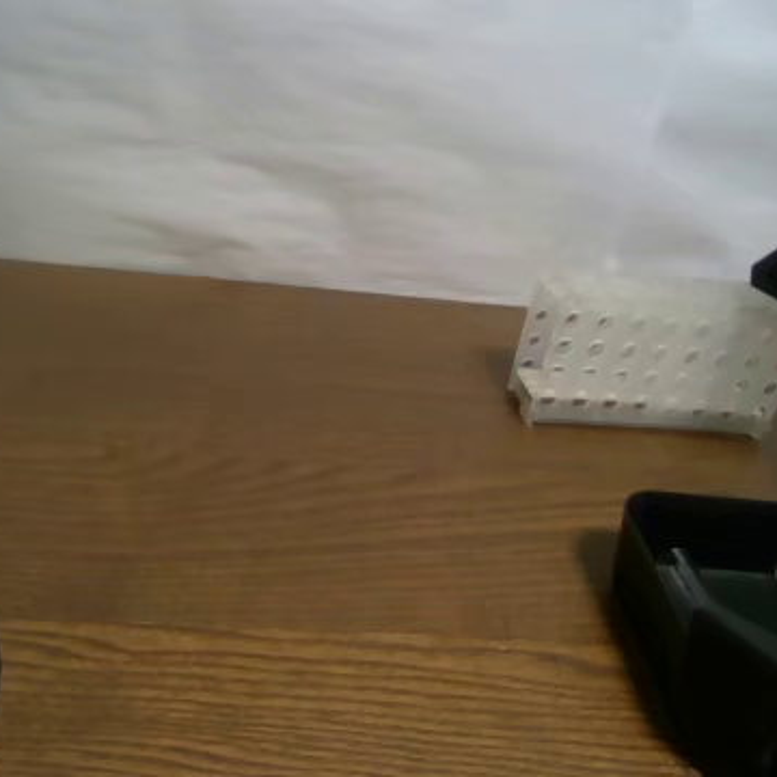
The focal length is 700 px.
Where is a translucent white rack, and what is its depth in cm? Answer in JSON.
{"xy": [652, 352], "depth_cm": 45.6}
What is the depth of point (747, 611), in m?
0.34
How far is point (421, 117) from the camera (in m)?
0.56
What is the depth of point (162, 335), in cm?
52.0
